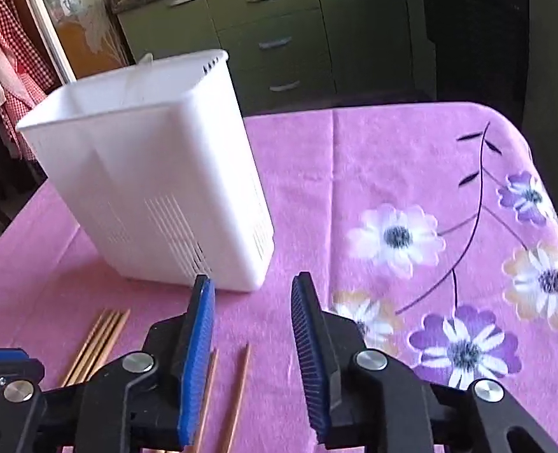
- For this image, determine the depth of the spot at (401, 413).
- 6.7 cm, roughly.
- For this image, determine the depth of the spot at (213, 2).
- 144.0 cm, roughly.
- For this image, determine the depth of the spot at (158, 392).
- 7.5 cm, roughly.
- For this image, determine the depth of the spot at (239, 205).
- 22.9 cm, roughly.
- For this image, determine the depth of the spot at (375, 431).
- 6.8 cm, roughly.
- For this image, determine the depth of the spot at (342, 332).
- 9.7 cm, roughly.
